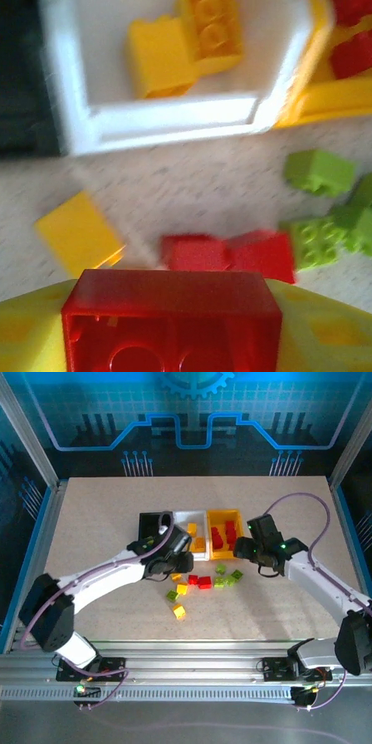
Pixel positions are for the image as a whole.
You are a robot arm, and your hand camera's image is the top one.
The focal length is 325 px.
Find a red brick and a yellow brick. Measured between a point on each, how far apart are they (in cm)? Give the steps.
Red brick: at (171, 321), depth ≈ 7.2 cm
Yellow brick: at (78, 233), depth ≈ 16.9 cm
Gap in the image plane ≈ 4.7 cm
Depth gap = 16.9 − 7.2 = 9.7 cm
Total distance = √(gap in the image plane² + depth gap²) = √(4.7² + 9.7²) = 10.8 cm
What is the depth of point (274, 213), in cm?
23.0
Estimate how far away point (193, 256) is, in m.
0.183
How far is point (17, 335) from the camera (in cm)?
7.1
